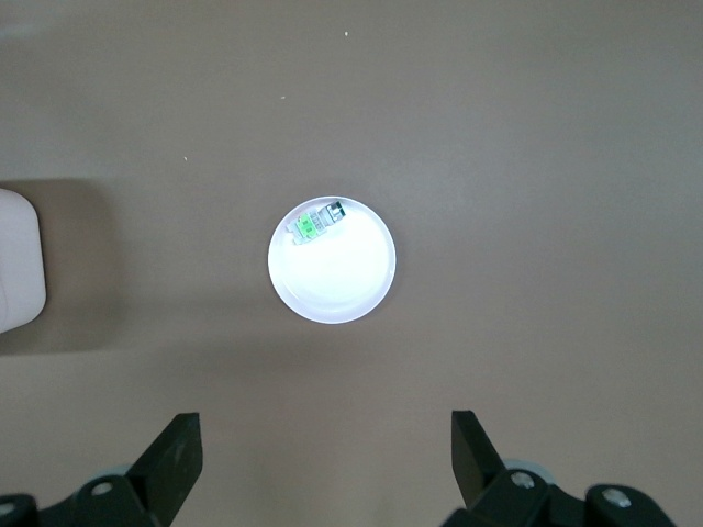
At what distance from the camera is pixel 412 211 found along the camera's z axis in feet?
2.059

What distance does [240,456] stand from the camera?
655 mm

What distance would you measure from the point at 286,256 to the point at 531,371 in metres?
0.411

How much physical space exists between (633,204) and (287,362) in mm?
571

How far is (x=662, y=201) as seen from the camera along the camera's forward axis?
0.630 metres

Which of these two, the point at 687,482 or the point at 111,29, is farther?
the point at 687,482

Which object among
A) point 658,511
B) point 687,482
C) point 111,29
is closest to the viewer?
point 658,511

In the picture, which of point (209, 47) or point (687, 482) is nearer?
point (209, 47)

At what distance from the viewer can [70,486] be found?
2.155 feet

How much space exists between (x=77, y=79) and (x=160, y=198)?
8.08 inches

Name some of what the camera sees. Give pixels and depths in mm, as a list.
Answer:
- pink plate (357,286): 630 mm

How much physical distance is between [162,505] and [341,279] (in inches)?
20.24

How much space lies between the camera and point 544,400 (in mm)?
653

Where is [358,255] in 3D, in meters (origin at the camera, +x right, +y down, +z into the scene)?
(0.007, -0.015, 0.627)

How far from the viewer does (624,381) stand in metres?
0.652

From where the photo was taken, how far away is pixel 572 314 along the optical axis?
0.642 meters

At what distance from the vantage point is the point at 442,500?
66.5cm

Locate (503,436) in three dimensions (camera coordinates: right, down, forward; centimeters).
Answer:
(23.2, 26.6, 65.7)
